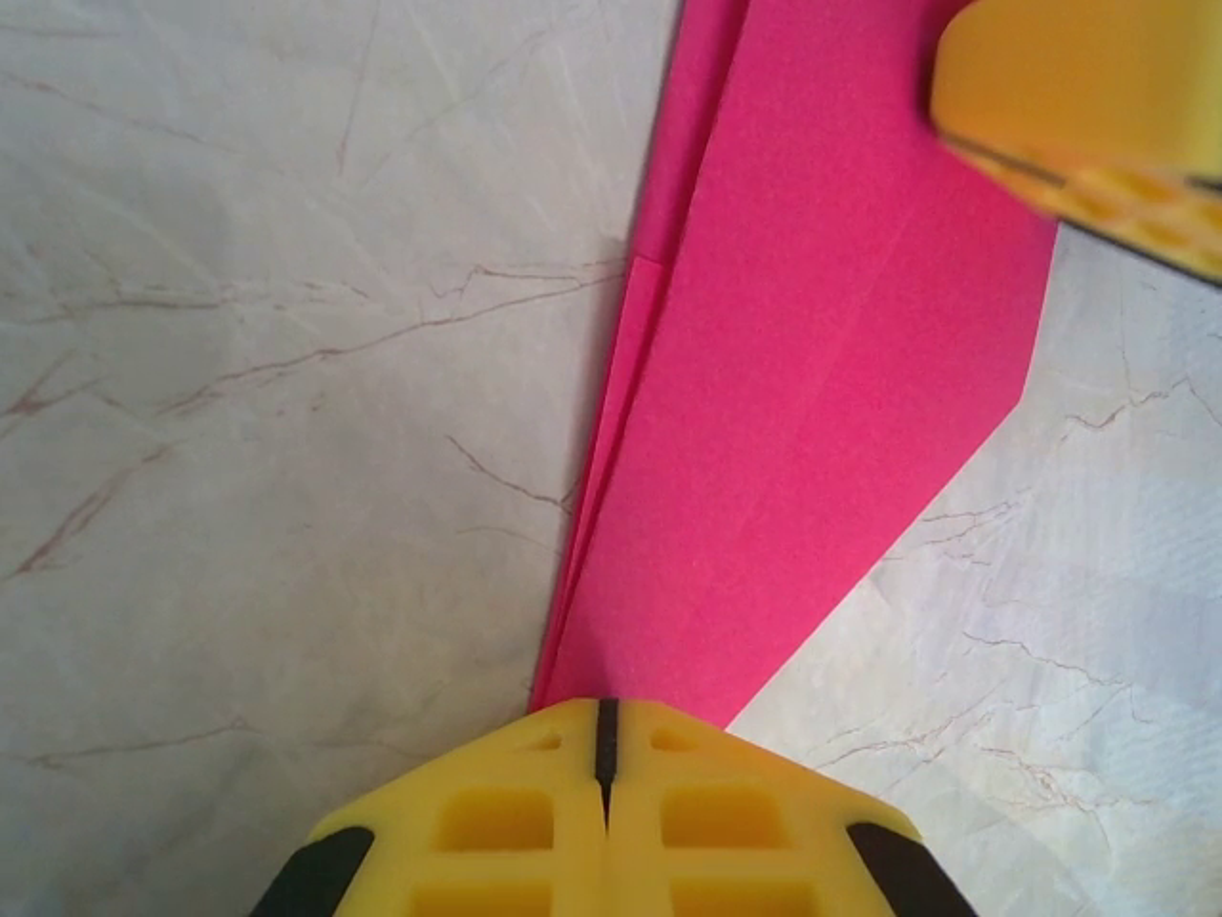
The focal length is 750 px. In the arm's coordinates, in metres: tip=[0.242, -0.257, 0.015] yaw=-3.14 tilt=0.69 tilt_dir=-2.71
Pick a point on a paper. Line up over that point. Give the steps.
Paper: at (829, 348)
Spot straight below the gripper: (593, 735)
Error right in the picture ≈ 0.039 m
Error up in the picture ≈ 0.048 m
Picture right, in the arm's axes = (cos(yaw), sin(yaw)) = (cos(-3.14), sin(-3.14)) = (-1.000, -0.002)
Picture up, in the arm's axes = (-sin(yaw), cos(yaw)) = (0.002, -1.000)
Move = error right × picture right + error up × picture up = 0.039 × (-1.000, -0.002) + 0.048 × (0.002, -1.000) = (-0.039, -0.048) m
Target = tip + move = (0.242, -0.257) + (-0.039, -0.048) = (0.203, -0.305) m
Distance to move = √((-0.039)² + (-0.048)²) = 0.062 m
Already lined up (within 0.02 m)? 0.062 ≥ 0.02, so no
